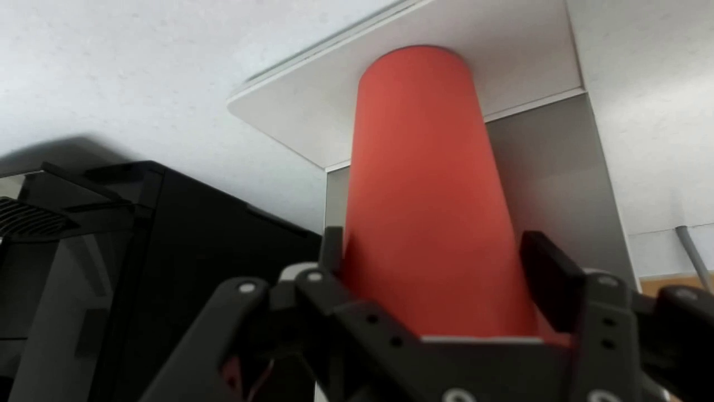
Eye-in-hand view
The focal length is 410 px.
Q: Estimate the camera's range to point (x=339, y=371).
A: approx. 10.1 centimeters
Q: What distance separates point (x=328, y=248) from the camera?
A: approx. 14.0 centimeters
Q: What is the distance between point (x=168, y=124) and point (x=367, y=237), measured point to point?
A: approx. 20.8 centimeters
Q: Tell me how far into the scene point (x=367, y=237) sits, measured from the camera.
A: approx. 15.2 centimeters
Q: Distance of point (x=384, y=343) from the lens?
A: approx. 8.6 centimeters
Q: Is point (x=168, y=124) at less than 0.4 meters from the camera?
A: yes
